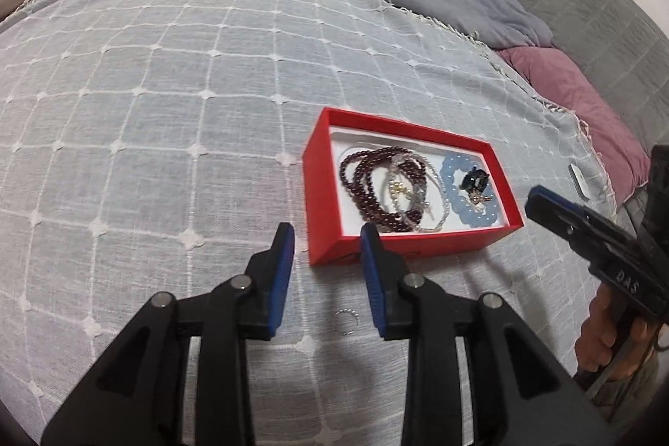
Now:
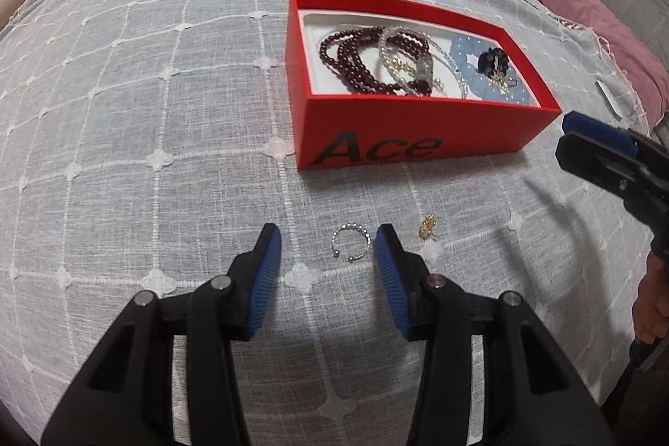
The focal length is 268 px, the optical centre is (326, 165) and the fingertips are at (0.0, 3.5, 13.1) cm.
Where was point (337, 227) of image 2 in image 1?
[336, 310]
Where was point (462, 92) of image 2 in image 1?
[445, 211]
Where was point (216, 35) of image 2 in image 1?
[240, 115]
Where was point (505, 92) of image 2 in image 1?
[479, 210]
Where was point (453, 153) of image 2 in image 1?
[429, 255]
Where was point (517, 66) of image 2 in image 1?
[494, 180]
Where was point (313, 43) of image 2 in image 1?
[335, 162]
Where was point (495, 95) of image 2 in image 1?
[470, 214]
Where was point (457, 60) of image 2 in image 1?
[445, 182]
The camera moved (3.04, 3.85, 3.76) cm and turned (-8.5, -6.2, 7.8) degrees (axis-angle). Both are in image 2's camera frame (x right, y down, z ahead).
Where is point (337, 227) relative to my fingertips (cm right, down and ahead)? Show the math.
Match in image 1: (336, 310)
Lens distortion: noticeable, but triangulation still works here
Without the rotation = (336, 310) rotated by (8.5, 6.2, -7.8) degrees = (380, 259)
Disparity in x = 380 - 337 = 43 px
Pixels from centre = 380 - 326 = 54 px
Depth = (focal length * move right - pixels from centre * move ahead) / disparity = (268 * 3.04 - 54 * 3.76) / 43 = (814.72 - 203.04) / 43 = 611.68 / 43 = 14.2 cm
Right of the camera = (x - centre x) * depth / focal length = (337 - 326) * 14.2 / 268 = 0.6 cm
Down from the camera = (y - centre y) * depth / focal length = (227 - 165) * 14.2 / 268 = 3.3 cm
From the fingertips = (right, down, depth) - fingertips = (0.6, 3.3, 14.2) - (0.0, 3.5, 13.1) = (0.6, -0.2, 1.1) cm
Would closing now pinch that exact spot? maybe
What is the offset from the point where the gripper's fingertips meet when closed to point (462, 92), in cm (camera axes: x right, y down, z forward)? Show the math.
Match in image 1: (445, 211)
Lens distortion: too large to triangulate
Depth by eye: about 14.3 cm
Right of the camera: about 8.2 cm
Down from the camera: about -4.4 cm
From the fingertips = (right, down, depth) - fingertips = (8.2, -4.4, 14.3) - (0.0, 3.5, 13.1) = (8.2, -7.9, 1.2) cm
Would closing now pinch that exact spot? no
